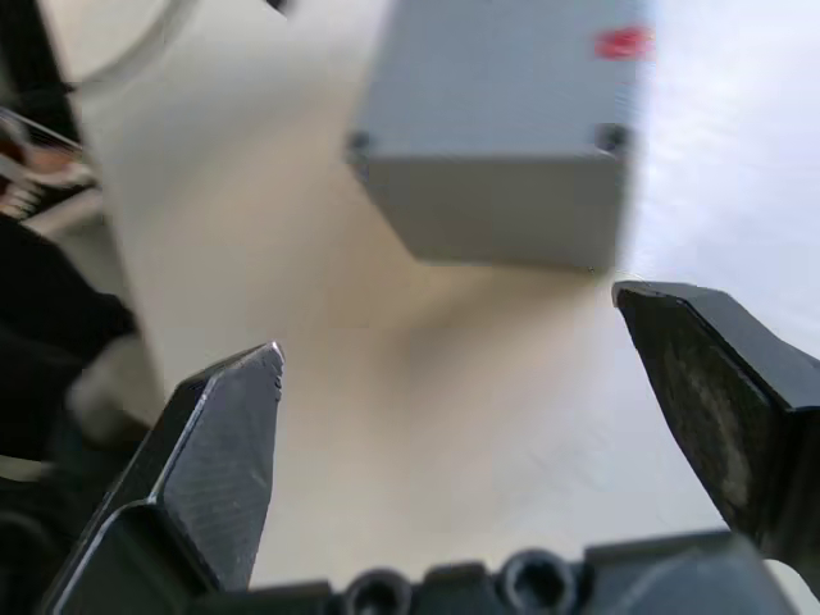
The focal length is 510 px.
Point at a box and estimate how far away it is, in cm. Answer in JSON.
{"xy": [513, 142], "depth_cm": 12.7}
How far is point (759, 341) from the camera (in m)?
0.07
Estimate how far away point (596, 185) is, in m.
0.13
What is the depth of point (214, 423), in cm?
7.6
